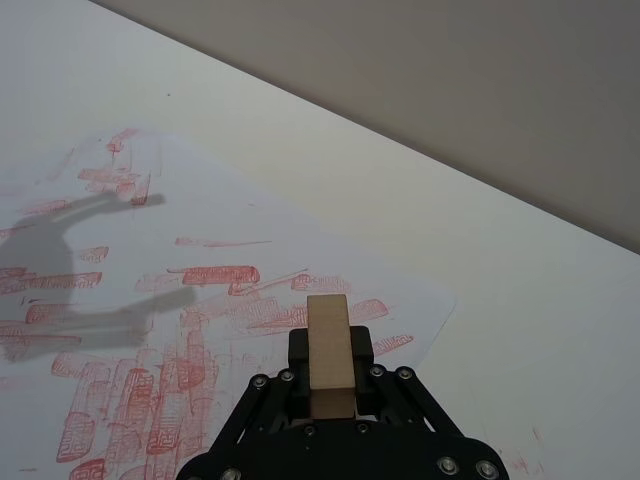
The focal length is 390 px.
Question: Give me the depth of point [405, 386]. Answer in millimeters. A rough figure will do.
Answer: 136mm

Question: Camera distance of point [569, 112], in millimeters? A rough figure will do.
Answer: 264mm

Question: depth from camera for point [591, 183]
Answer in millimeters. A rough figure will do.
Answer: 278mm

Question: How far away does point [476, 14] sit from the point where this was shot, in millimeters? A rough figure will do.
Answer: 267mm

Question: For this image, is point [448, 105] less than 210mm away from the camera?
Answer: Nope

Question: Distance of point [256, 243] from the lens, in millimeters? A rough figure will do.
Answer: 243mm

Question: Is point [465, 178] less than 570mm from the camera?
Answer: Yep

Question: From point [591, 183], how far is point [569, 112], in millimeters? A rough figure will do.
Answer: 54mm

